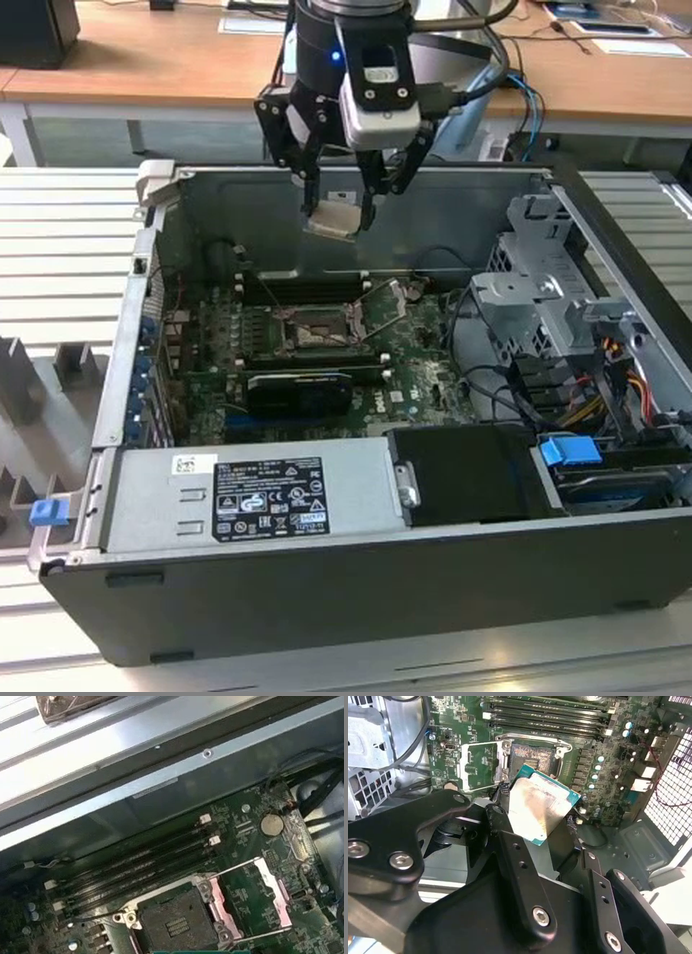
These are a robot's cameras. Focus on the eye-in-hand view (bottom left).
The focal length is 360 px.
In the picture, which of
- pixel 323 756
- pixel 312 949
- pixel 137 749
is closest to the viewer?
pixel 312 949

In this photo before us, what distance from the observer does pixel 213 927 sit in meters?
0.308

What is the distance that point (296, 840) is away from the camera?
0.321 m

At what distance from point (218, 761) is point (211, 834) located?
137mm

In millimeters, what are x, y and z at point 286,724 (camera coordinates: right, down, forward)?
(58, -50, 183)

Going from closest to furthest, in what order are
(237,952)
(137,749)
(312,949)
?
1. (237,952)
2. (312,949)
3. (137,749)

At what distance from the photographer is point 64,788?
0.599 ft

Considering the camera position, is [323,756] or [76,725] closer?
[323,756]

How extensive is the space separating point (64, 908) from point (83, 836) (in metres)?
0.074

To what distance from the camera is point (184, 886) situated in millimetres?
317

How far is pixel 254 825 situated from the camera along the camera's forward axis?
0.325 metres

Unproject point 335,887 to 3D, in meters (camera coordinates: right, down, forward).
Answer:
(0.148, 0.057, 0.315)

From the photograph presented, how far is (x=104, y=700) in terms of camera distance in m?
0.371

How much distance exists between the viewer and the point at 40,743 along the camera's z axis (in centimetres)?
37.0

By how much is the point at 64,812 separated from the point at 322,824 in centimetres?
25.2

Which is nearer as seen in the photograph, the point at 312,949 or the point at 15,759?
the point at 312,949

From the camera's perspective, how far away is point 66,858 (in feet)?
1.059

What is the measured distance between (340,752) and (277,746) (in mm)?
123

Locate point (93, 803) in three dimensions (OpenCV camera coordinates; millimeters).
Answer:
(-39, -11, 181)

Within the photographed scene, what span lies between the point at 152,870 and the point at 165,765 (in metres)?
0.156

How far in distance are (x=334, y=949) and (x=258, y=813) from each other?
13.9 centimetres

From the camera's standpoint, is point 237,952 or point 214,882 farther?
point 214,882

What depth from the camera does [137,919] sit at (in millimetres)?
314
